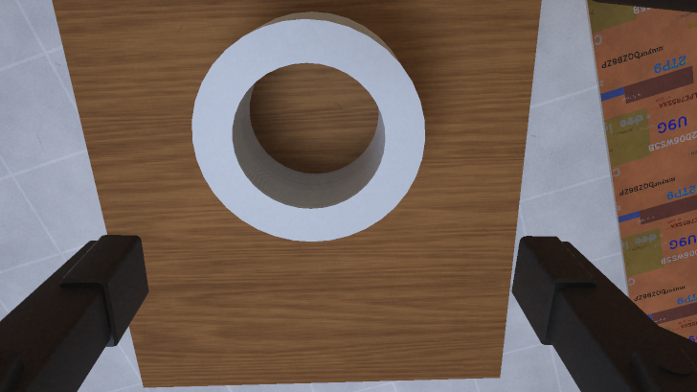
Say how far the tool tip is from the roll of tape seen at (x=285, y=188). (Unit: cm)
17.6 cm
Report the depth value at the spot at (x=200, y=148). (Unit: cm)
24.1 cm
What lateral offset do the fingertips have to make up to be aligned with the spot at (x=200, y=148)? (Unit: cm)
6.6 cm to the left
